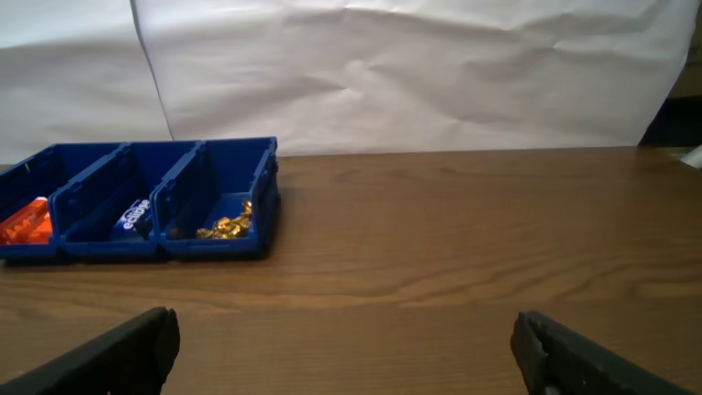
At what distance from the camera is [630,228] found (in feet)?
1.327

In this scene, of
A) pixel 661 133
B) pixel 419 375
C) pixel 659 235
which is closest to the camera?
pixel 419 375

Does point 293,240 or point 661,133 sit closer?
point 293,240

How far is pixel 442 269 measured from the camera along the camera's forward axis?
0.355m

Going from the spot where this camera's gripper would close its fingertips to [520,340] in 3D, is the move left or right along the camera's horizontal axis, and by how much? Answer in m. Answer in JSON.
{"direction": "right", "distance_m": 0.046}

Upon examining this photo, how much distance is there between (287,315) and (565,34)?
53.0 centimetres

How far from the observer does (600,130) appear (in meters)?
0.583

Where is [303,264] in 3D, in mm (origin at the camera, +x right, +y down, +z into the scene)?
(-47, 65, 367)

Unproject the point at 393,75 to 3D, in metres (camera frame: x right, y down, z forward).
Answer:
(0.065, -0.186, 0.530)

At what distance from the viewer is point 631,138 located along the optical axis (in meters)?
0.593

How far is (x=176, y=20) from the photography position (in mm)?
498

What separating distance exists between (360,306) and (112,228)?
300 mm

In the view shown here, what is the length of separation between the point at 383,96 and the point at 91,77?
0.440 metres

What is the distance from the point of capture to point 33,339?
0.298 metres

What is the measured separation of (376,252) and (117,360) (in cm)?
31.9

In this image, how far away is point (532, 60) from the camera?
1.718 ft

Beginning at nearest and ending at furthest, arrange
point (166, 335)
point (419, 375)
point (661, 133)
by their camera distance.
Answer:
point (166, 335) → point (419, 375) → point (661, 133)

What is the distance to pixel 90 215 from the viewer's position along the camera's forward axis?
37.8 centimetres

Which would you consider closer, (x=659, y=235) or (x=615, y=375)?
(x=615, y=375)

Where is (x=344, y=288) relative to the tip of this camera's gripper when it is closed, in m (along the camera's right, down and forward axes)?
(-0.004, 0.051, 0.238)

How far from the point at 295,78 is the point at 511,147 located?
1.204 feet

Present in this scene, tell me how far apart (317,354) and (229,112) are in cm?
41.6

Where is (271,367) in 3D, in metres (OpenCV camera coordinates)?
(-0.058, 0.125, 0.269)

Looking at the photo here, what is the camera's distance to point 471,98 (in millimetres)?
550

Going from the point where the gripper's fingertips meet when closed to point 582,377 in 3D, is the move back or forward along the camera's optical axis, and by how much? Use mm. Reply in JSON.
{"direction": "back", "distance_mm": 27}

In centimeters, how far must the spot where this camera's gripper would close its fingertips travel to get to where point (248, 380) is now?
20.4

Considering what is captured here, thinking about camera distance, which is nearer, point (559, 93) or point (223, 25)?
point (223, 25)
